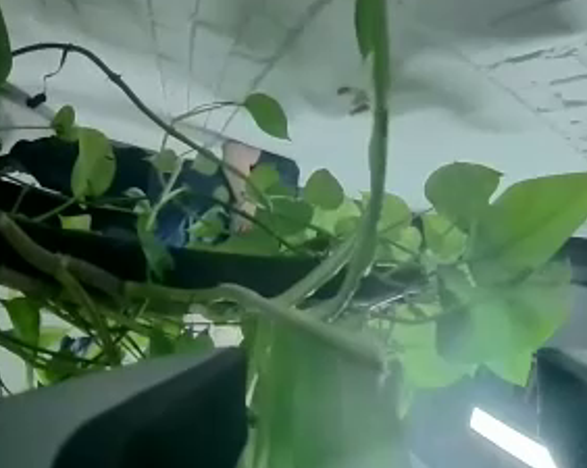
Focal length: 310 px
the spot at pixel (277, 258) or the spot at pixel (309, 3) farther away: The spot at pixel (277, 258)
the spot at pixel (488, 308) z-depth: 30.4 cm
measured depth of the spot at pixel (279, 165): 139.8 cm
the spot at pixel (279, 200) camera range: 54.6 cm
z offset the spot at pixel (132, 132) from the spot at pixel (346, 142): 87.6 cm
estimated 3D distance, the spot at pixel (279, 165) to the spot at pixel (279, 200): 88.6 cm
